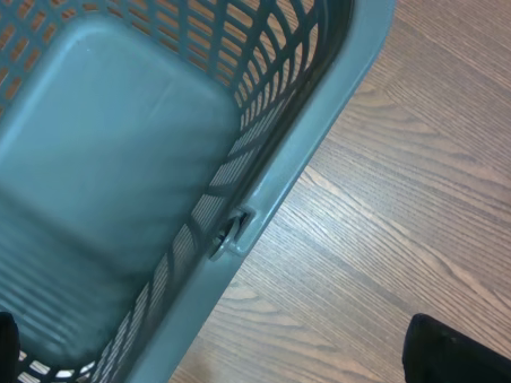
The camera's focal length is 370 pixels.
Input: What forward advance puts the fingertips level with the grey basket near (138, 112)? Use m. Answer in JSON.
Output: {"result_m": 0.350}
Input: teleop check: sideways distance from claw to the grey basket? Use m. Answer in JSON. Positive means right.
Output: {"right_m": -0.078}
